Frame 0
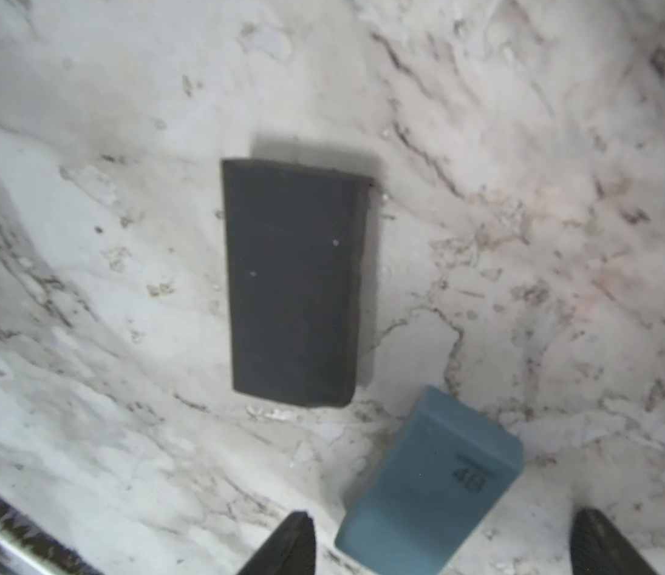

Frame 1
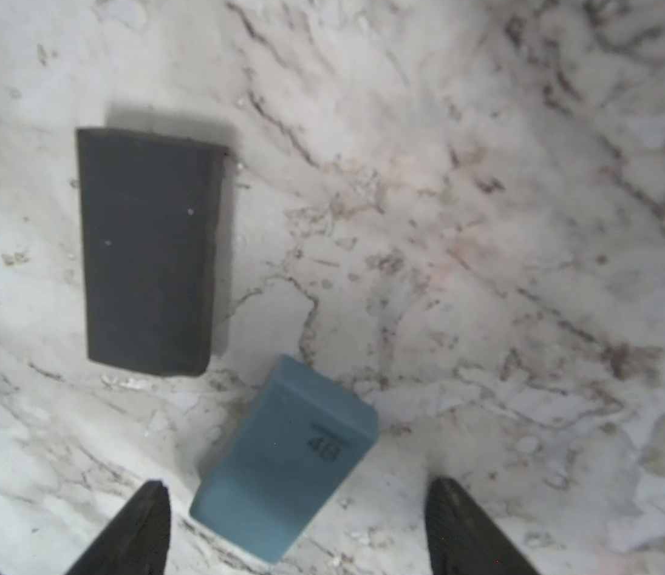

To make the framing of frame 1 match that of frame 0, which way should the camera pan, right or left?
left
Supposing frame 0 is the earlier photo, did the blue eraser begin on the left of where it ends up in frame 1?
no
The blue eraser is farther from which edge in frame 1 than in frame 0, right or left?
right
